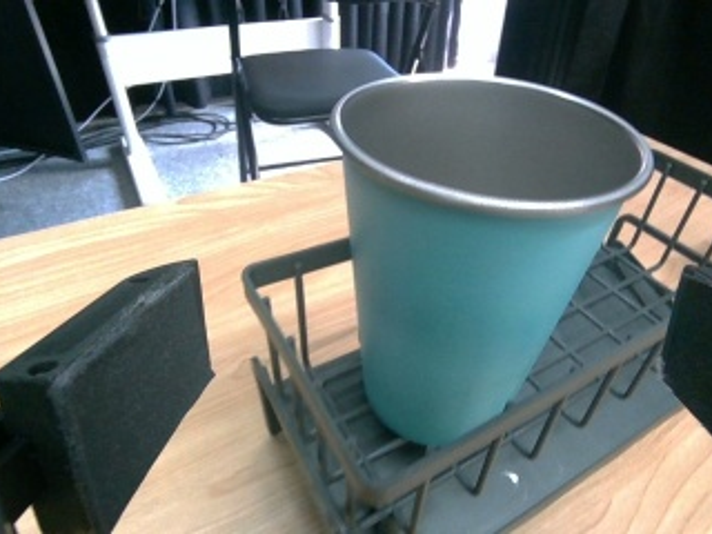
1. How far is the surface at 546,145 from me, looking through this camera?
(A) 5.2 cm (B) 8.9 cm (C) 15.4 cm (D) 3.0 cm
(C) 15.4 cm
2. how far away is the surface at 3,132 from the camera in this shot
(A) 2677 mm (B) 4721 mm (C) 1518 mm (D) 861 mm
(C) 1518 mm
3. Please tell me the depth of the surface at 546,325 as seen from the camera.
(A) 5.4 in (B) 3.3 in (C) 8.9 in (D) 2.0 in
(A) 5.4 in
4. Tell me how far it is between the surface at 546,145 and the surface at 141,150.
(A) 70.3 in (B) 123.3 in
(A) 70.3 in
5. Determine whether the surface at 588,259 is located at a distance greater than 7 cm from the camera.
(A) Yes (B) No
(A) Yes
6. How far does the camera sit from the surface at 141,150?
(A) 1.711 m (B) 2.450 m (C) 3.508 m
(A) 1.711 m
